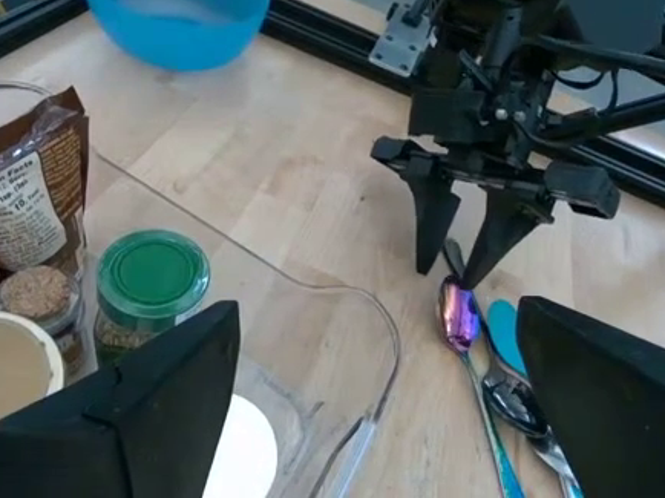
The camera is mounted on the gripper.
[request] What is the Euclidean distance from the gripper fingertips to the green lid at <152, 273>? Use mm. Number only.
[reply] 121
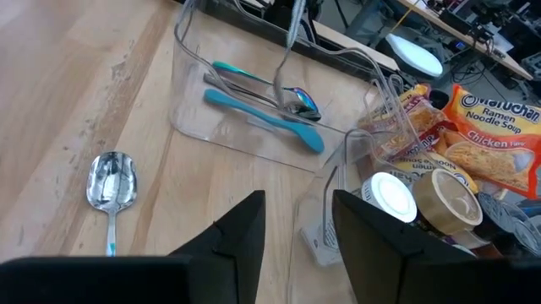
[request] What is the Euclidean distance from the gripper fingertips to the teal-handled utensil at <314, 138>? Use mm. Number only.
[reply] 266
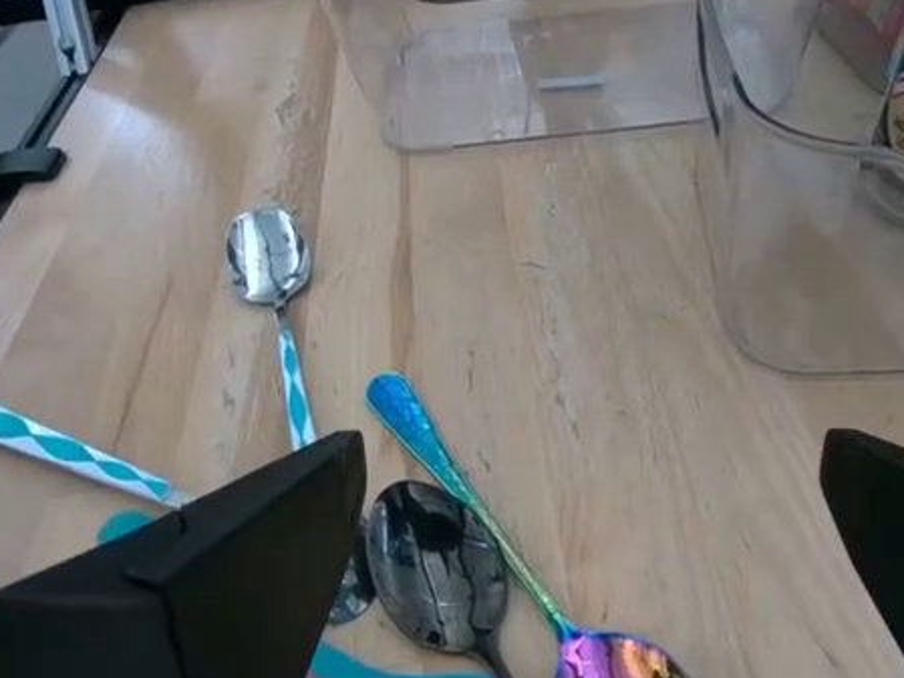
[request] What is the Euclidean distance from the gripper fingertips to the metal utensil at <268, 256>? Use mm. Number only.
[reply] 232
